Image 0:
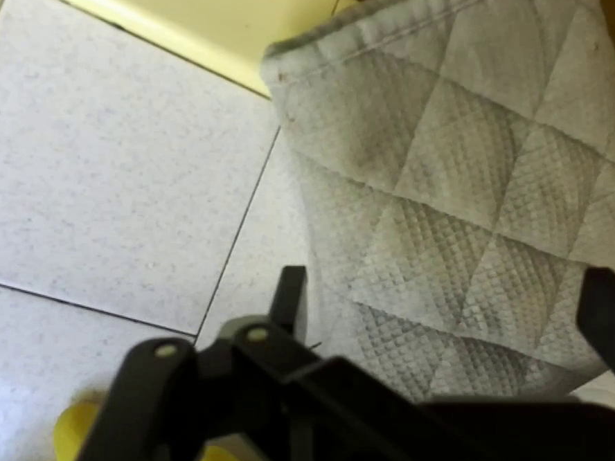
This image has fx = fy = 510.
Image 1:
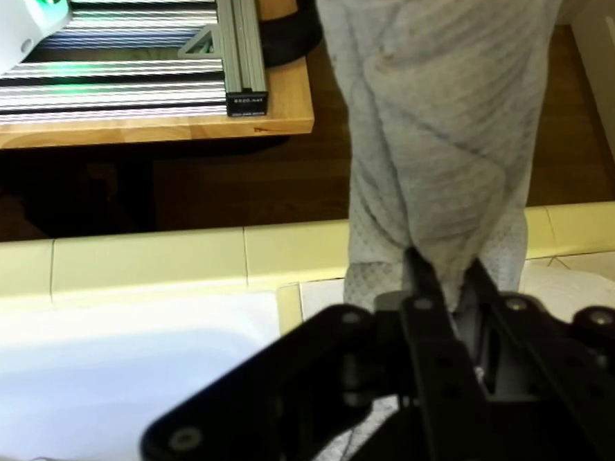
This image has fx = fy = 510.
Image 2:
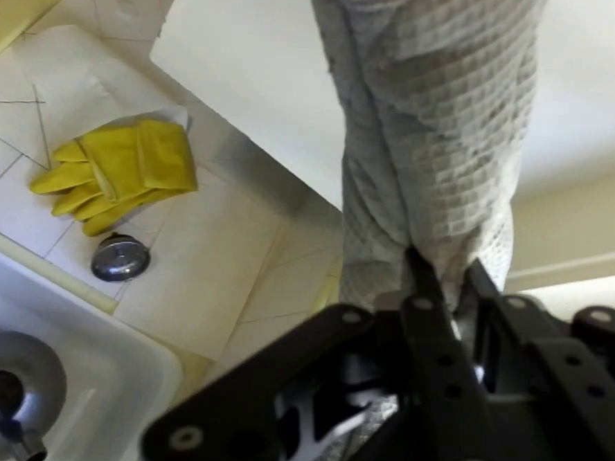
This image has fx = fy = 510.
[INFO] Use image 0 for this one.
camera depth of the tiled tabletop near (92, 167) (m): 0.203
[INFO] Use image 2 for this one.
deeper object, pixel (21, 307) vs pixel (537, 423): pixel (21, 307)
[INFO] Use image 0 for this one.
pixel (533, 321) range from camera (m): 0.221
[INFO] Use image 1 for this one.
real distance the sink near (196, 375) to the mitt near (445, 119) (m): 0.479
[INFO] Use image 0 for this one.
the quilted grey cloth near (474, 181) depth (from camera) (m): 0.199
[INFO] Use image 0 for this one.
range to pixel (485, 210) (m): 0.204
